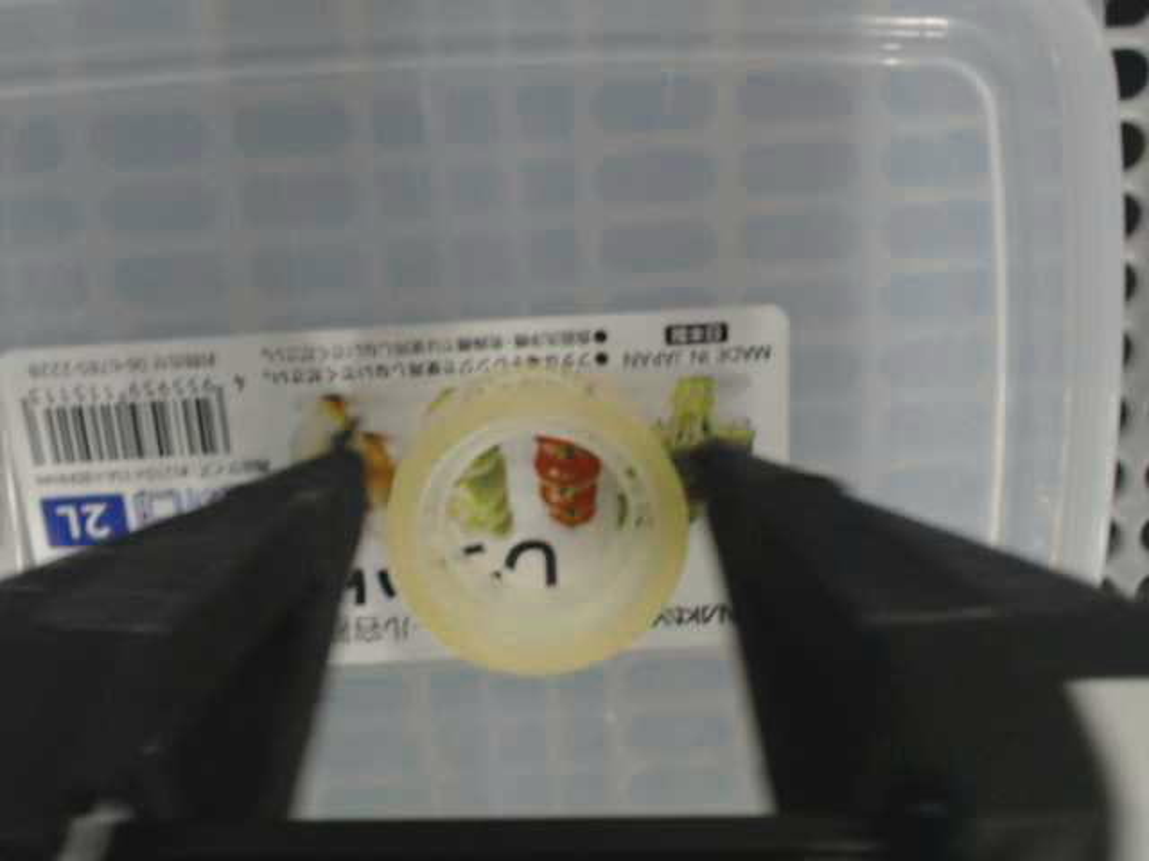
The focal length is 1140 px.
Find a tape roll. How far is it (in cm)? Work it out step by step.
Location: (535, 512)
Endpoints: (537, 372), (537, 673)
Span in the image = 673 - 372 = 301 px
True span ≈ 4.3 cm
Depth = focal length × true span / span in the image = 1140 × 4.3 / 301 = 16.3 cm
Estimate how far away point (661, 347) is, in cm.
16.5
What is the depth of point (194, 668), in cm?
10.4
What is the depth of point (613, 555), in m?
0.170
